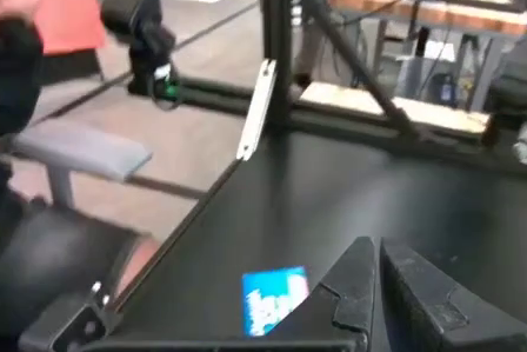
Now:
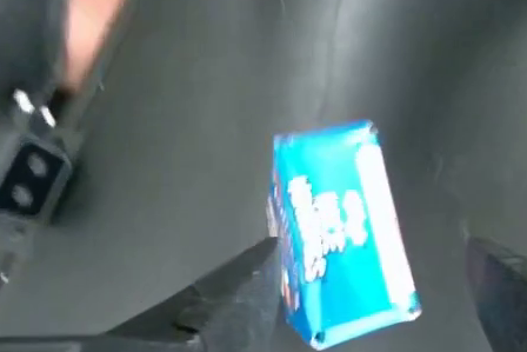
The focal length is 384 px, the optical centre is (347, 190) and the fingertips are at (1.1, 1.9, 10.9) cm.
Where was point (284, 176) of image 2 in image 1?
[246, 292]
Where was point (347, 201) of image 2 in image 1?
[280, 299]
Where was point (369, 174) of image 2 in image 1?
[296, 287]
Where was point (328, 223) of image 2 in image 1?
[268, 310]
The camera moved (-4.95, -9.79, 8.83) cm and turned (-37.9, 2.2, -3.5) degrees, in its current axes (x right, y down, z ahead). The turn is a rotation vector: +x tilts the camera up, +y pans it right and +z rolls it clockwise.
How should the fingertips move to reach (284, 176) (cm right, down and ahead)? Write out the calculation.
In image 1: (246, 292)
Lens distortion: small
With the camera's turn undone = (246, 292) rotated by (37.9, -2.2, 3.5) degrees = (225, 19)
Shift in y = 19 − 176 = -157 px
Pixels from centre = 19 − 190 = -171 px
Depth = (focal length × move down − pixels from centre × move ahead) ÷ shift = (384 × (-9.79) − (-171) × 8.83) ÷ (-157) = (-3759.36 − (-1509.93)) ÷ (-157) = -2249.43 ÷ (-157) = 14.3 cm
Right of the camera = (x − centre x) × depth ÷ focal length = (284 − 347) × 14.3 ÷ 384 = -2.3 cm
Down from the camera = (y − centre y) × depth ÷ focal length = (176 − 190) × 14.3 ÷ 384 = -0.5 cm
From the fingertips = (right, down, depth) − fingertips = (-2.3, -0.5, 14.3) − (1.1, 1.9, 10.9) = (-3.4, -2.4, 3.4) cm
Between the fingers? no
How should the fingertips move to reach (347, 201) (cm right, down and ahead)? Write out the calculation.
In image 1: (280, 299)
Lens distortion: small
With the camera's turn undone = (280, 299) rotated by (37.9, -2.2, 3.5) degrees = (262, 29)
Shift in y = 29 − 201 = -172 px
Pixels from centre = 29 − 190 = -161 px
Depth = (focal length × move down − pixels from centre × move ahead) ÷ shift = (384 × (-9.79) − (-161) × 8.83) ÷ (-172) = (-3759.36 − (-1421.63)) ÷ (-172) = -2337.73 ÷ (-172) = 13.6 cm
Right of the camera = (x − centre x) × depth ÷ focal length = (347 − 347) × 13.6 ÷ 384 = 0.0 cm
Down from the camera = (y − centre y) × depth ÷ focal length = (201 − 190) × 13.6 ÷ 384 = 0.4 cm
From the fingertips = (right, down, depth) − fingertips = (0.0, 0.4, 13.6) − (1.1, 1.9, 10.9) = (-1.1, -1.5, 2.7) cm
Between the fingers? no
